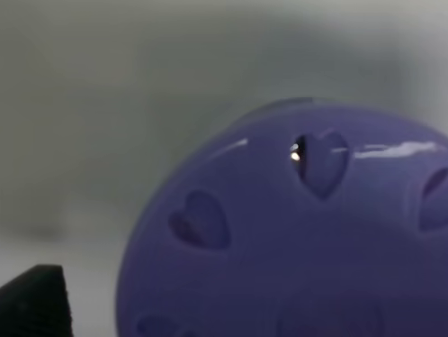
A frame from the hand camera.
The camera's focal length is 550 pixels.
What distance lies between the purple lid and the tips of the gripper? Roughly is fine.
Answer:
Distance from the claw tips to the purple lid is estimated at 3 centimetres.
